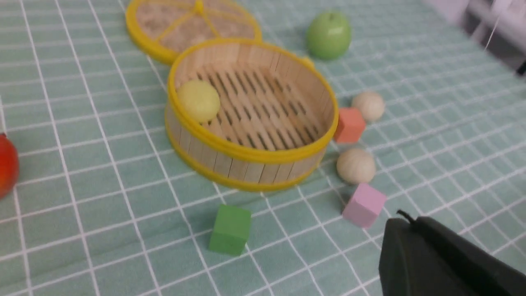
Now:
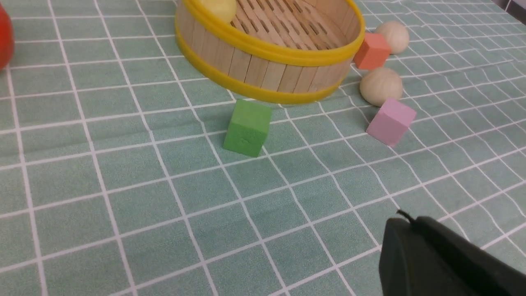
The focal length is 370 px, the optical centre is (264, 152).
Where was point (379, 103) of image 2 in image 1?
[354, 183]
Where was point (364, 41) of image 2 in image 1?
[339, 122]
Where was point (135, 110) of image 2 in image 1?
[129, 217]
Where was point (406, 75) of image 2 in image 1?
[382, 144]
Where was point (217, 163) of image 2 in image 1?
[202, 267]
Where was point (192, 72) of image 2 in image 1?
[181, 166]
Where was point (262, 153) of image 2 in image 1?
[244, 250]
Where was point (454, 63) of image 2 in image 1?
[429, 123]
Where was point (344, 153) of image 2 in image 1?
[321, 241]
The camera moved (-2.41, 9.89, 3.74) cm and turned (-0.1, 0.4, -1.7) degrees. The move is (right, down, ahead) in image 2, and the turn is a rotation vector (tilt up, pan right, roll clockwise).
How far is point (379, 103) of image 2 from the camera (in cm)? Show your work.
Match in image 1: (354, 183)
Lens distortion: small
Corrected for the turn = (354, 183) rotated by (0.1, -0.4, 1.7) degrees = (350, 185)
Shift in y = 185 − 103 = 82 px
Pixels from centre = 185 − 152 = 33 px
Depth = (focal length × move down − pixels from centre × move ahead) / shift = (370 × 9.89 − 33 × 3.74) / 82 = (3659.3 − 123.42) / 82 = 3535.88 / 82 = 43.1 cm
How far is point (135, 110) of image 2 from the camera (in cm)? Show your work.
Match in image 1: (129, 217)
Lens distortion: small
Corrected for the turn = (129, 217) rotated by (0.1, -0.4, 1.7) degrees = (124, 212)
Shift in y = 212 − 110 = 102 px
Pixels from centre = 212 − 152 = 60 px
Depth = (focal length × move down − pixels from centre × move ahead) / shift = (370 × 9.89 − 60 × 3.74) / 102 = (3659.3 − 224.4) / 102 = 3434.9 / 102 = 33.7 cm
